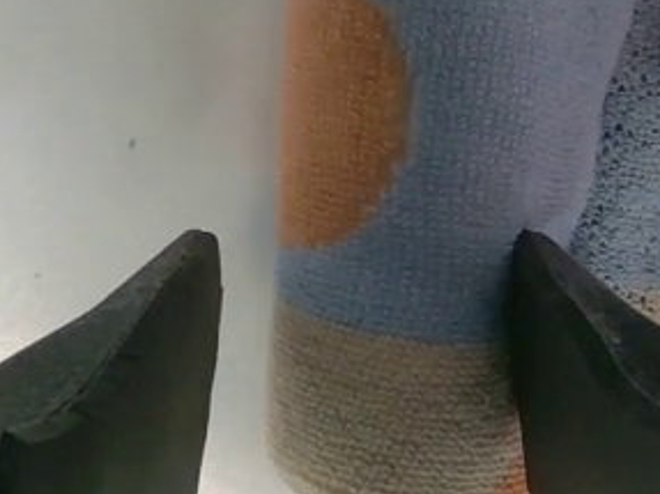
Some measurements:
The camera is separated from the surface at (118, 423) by 90 mm.
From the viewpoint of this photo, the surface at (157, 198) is 166 mm away.
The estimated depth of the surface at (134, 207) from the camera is 166 mm.
